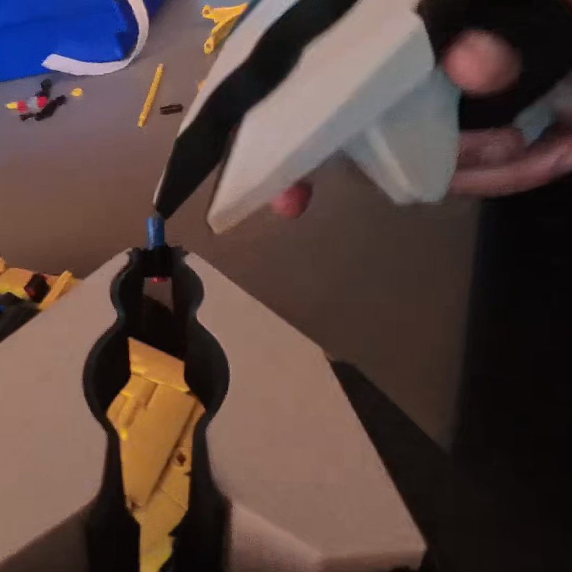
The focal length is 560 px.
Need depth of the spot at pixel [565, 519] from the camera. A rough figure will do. 17 cm from the camera.
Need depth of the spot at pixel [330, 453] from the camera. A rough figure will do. 8 cm from the camera.
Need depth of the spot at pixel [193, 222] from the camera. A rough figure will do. 31 cm from the camera.
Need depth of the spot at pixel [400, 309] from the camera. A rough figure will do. 25 cm from the camera.
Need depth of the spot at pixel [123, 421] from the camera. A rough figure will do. 18 cm from the camera.
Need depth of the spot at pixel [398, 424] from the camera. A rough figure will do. 9 cm from the camera.
